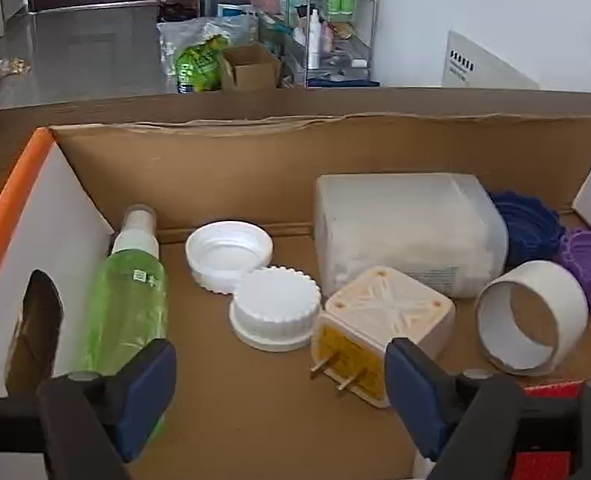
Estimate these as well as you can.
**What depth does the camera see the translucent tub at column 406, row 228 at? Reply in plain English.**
The translucent tub at column 406, row 228 has a depth from the camera of 246 millimeters.

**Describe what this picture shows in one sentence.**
A gripper with two dark fingers is over an open cardboard box holding a green bottle, white caps, a plug adapter, a translucent container and a few other items.

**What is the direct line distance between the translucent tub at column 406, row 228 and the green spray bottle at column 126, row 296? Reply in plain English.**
The estimated distance from the green spray bottle at column 126, row 296 to the translucent tub at column 406, row 228 is 123 millimeters.

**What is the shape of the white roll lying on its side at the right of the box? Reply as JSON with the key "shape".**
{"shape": "hollow cylinder"}

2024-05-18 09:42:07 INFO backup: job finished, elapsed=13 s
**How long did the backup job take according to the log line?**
The backup job took 13 s.

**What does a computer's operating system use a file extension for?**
It uses the extension to help identify the file's type and choose which program should open it.

